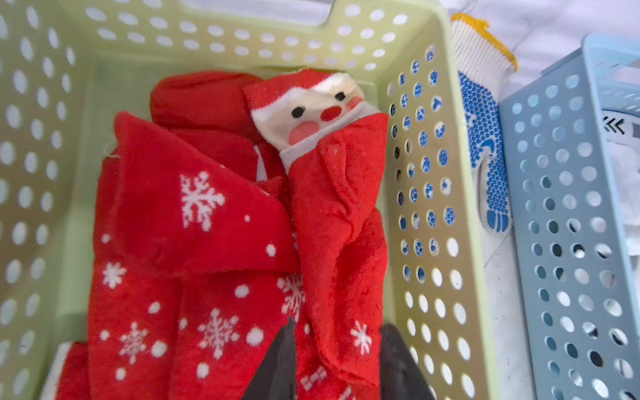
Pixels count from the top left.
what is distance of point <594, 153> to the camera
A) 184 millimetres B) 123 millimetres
A

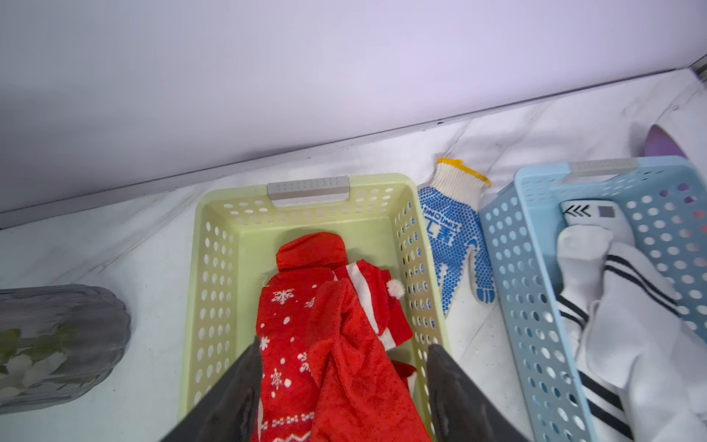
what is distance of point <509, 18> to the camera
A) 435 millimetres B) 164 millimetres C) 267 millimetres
C

